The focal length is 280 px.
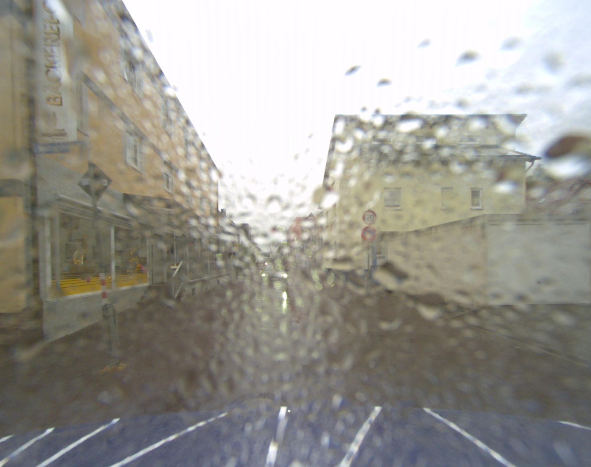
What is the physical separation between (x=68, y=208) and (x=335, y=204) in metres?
17.0

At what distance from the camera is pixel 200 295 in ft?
40.3

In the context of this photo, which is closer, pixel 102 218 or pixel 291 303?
pixel 102 218

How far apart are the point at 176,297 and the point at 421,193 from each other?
47.7ft

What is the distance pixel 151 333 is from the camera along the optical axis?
21.1 ft

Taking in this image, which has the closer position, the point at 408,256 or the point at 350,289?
the point at 408,256

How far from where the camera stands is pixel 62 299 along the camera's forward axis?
5999mm

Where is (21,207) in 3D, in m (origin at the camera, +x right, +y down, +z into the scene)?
(-5.20, -0.48, 5.20)

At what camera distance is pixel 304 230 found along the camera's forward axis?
155 ft

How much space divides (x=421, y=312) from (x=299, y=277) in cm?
1760

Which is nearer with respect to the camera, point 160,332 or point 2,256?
point 2,256

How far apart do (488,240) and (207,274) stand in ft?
39.0

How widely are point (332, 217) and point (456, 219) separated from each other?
27.7 ft

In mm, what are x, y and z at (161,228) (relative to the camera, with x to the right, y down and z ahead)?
(-5805, -184, 11954)

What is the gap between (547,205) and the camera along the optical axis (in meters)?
32.7

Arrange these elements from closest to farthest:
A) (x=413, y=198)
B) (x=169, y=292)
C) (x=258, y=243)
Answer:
(x=169, y=292) < (x=413, y=198) < (x=258, y=243)

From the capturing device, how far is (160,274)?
1180 centimetres

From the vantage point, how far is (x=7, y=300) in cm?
479

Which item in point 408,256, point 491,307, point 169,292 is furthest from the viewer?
point 408,256

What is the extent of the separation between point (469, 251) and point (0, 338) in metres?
10.9

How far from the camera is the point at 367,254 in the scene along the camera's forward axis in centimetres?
1801

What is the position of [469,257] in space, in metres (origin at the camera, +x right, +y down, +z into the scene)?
(4.84, 0.70, 7.98)

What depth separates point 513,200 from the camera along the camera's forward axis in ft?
56.9
